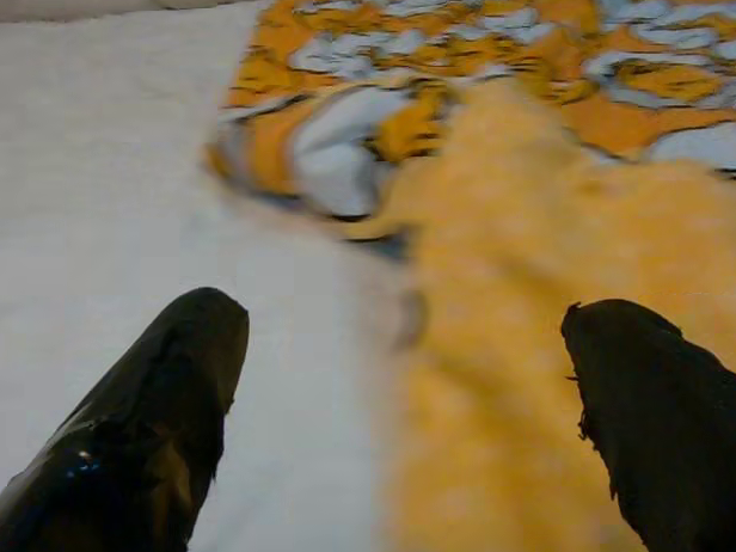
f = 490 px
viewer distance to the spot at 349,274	33.7 centimeters
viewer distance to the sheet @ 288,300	32.4 centimeters
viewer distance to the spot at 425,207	28.2 centimeters
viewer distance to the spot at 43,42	89.0 centimeters
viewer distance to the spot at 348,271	34.0 centimeters
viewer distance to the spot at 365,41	72.4 centimeters
